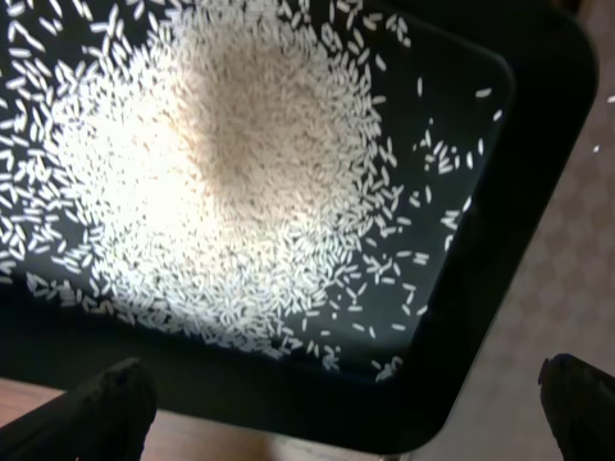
I want to know how far point (294,290) is from the camera. Give it in millimeters.
=> 195 millimetres.
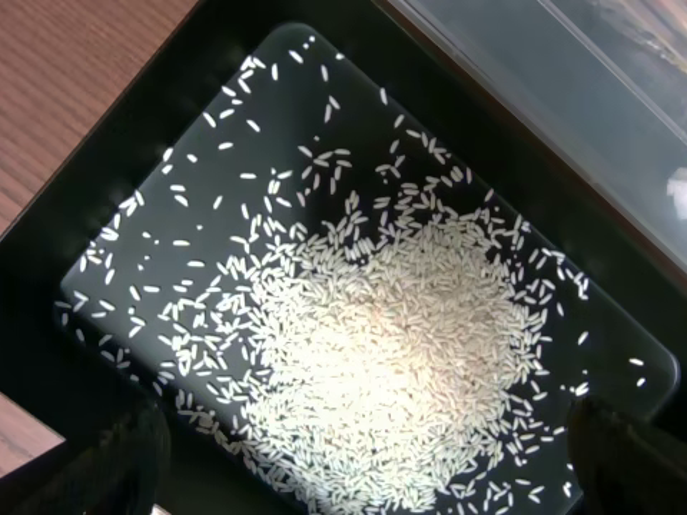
I want to know how far point (531,312) is from the camera. Give it in millimeters.
=> 205 millimetres.
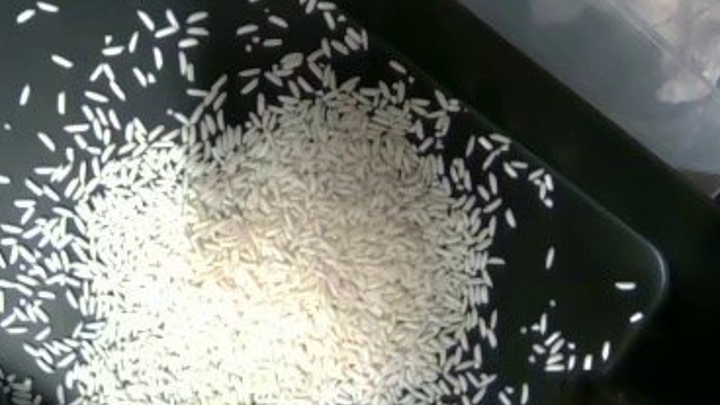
I want to know how far point (623,87) is from the camera. Give it in millimeters.
=> 204 millimetres.
